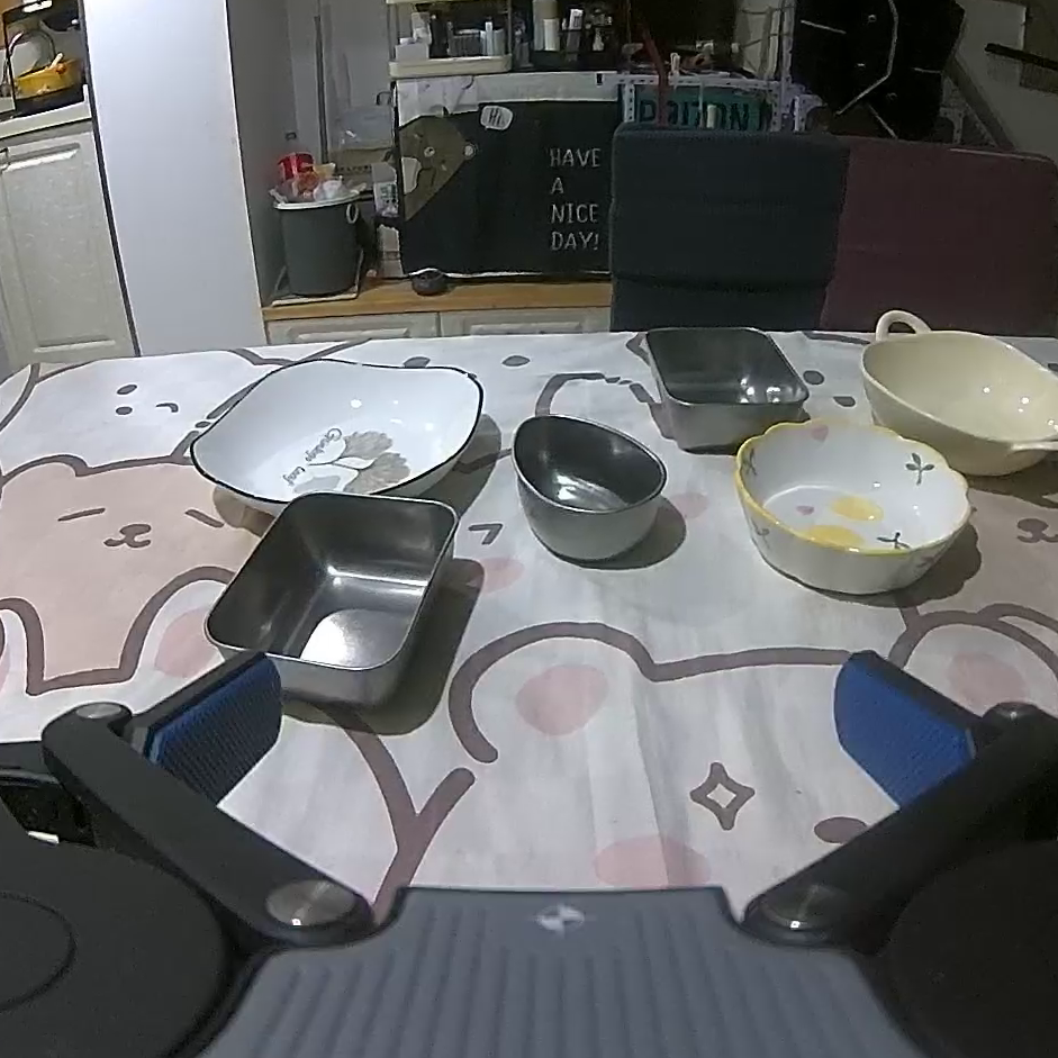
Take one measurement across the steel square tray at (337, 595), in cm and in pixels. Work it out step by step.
Physical size ~ 10.3 cm
Edges: (258, 542), (420, 628)
Size in pixels = sqrt((420 - 258)**2 + (628 - 542)**2) = 183 px
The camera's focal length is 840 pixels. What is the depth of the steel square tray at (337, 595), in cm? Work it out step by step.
Distance from the camera = focal length * physical size / size in pixels = 840 * 10.3 / 183 = 47.3 cm
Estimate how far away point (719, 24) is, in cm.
229.1
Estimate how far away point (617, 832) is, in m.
0.339
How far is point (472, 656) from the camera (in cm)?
43.6
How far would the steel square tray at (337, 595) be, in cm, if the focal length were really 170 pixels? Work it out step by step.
Distance from the camera = focal length * physical size / size in pixels = 170 * 10.3 / 183 = 9.6 cm
